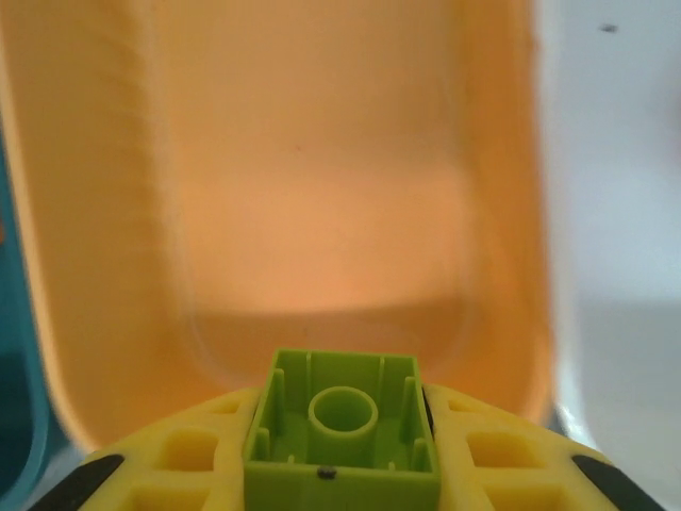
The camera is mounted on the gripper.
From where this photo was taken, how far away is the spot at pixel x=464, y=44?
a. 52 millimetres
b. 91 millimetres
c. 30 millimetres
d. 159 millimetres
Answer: d. 159 millimetres
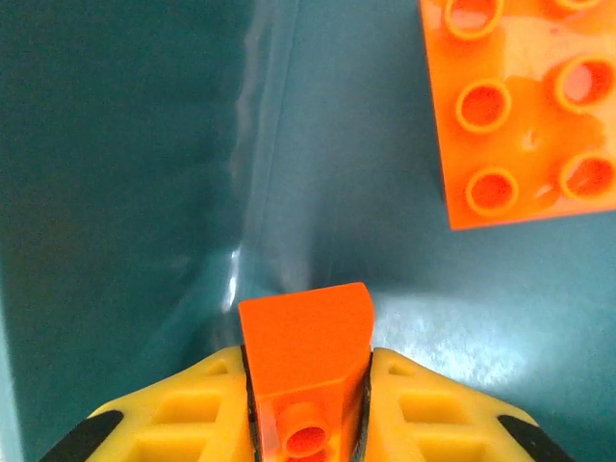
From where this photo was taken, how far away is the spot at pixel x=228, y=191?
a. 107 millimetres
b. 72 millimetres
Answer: a. 107 millimetres
